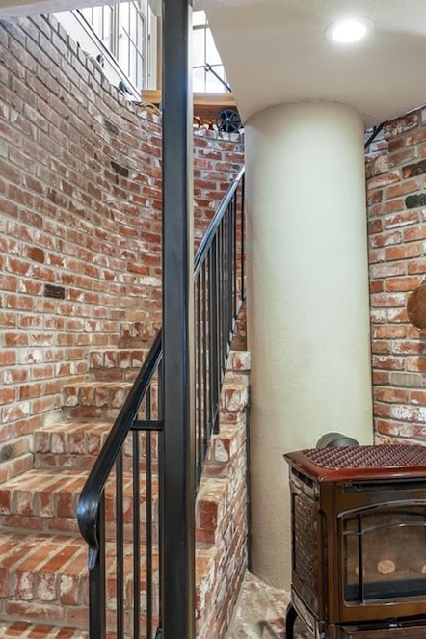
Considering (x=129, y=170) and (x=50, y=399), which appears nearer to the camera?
(x=50, y=399)

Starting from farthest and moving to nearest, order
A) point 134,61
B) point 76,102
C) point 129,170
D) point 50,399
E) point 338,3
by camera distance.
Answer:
point 134,61 > point 129,170 > point 76,102 > point 50,399 > point 338,3

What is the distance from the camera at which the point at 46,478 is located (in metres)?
2.11

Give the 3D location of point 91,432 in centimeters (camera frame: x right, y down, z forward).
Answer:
(-56, 52, 226)

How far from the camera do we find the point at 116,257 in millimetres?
3215

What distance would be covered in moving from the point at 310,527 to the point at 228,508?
38 centimetres

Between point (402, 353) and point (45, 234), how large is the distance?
1.86 meters

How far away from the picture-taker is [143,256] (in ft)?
11.4

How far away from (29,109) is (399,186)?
182cm

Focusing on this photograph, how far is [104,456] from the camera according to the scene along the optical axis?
3.54 feet

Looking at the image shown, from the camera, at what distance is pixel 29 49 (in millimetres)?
2414

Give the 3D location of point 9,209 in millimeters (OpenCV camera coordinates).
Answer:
(-873, -463, 2180)

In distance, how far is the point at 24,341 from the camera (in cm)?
224

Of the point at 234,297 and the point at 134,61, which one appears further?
the point at 134,61

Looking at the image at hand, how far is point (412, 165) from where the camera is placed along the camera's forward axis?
2607 mm

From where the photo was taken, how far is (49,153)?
2531 mm

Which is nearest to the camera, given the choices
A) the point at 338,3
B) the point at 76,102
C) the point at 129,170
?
the point at 338,3

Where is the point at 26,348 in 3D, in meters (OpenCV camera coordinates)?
(-0.85, 0.13, 2.25)

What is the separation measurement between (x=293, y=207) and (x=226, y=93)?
2.08 metres

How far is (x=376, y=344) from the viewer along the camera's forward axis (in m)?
2.67

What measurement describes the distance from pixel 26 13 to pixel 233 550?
96.2 inches

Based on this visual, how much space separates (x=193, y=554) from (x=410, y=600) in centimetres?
92

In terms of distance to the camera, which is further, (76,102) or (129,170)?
(129,170)
